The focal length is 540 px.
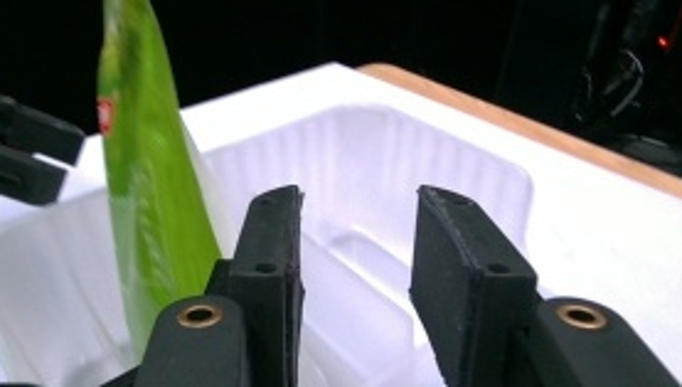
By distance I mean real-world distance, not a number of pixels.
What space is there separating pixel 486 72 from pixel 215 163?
1.311 meters

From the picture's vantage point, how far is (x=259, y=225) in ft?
0.295

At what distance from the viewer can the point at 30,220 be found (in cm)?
22.6

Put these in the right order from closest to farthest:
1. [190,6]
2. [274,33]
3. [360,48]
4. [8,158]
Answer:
[8,158]
[190,6]
[274,33]
[360,48]

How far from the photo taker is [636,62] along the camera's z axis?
1.649 metres

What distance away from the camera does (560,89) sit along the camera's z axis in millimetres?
1480

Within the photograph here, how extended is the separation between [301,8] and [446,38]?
1.364 ft

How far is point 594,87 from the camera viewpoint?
167.6 cm

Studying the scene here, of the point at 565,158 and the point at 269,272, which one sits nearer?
the point at 269,272

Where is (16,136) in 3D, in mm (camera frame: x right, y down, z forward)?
(-189, -33, 302)

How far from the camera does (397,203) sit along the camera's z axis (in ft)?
1.113

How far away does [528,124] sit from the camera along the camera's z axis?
53.7cm

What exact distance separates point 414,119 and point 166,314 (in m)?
0.259

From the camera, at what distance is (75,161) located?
318 mm

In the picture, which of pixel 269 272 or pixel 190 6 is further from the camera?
pixel 190 6

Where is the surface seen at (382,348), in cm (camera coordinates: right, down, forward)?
(1.9, 7.1, 24.3)

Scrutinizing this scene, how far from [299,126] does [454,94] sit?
0.332m
